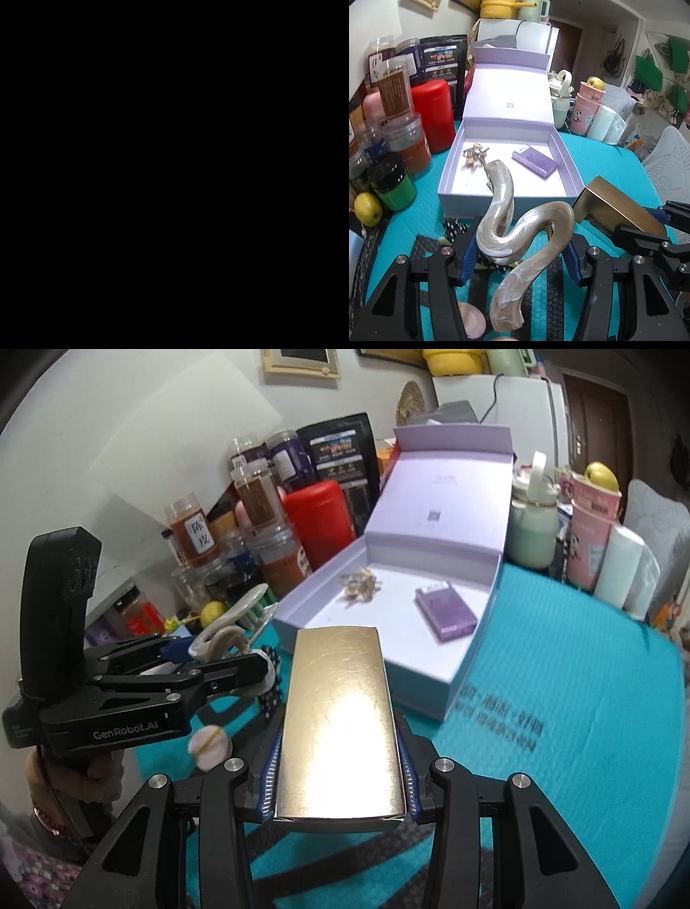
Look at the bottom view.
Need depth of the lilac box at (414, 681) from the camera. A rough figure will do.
About 8 in.
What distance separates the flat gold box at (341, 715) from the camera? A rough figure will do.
About 4 in.
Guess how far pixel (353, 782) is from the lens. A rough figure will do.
About 3 in.
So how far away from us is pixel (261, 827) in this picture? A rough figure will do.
About 7 in.
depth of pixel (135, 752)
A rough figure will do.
About 11 in.
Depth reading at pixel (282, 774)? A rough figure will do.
About 3 in.
